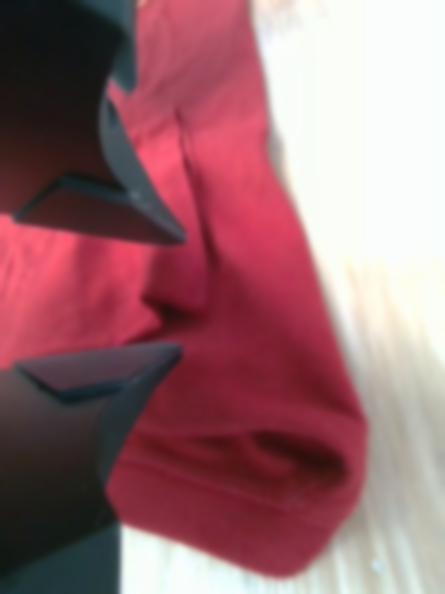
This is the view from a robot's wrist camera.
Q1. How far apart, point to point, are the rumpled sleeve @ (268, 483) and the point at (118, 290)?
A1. about 113 mm

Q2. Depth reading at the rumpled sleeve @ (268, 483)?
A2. about 109 mm

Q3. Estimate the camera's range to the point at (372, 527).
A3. about 99 mm

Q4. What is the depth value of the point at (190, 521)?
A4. about 115 mm

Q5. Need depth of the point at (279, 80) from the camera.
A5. about 253 mm

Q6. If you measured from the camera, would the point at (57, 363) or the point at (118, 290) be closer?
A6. the point at (57, 363)

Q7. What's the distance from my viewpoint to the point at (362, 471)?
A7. about 105 mm

